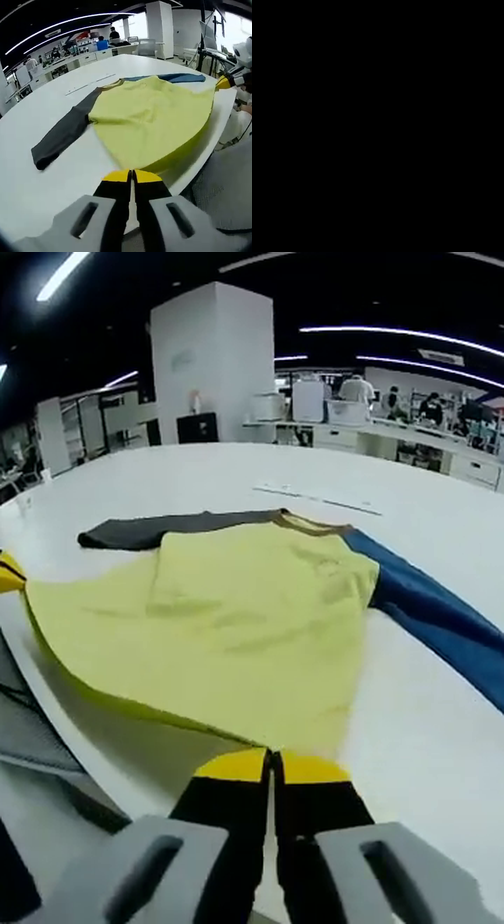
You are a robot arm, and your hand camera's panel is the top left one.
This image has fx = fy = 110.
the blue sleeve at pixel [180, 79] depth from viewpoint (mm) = 445
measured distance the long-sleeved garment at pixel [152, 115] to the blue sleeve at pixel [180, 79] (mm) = 316
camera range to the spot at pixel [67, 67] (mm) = 3541
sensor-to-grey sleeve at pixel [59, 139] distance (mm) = 269
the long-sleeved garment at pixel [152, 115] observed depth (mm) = 284
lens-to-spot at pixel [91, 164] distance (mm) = 214
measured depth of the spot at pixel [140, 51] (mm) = 2442
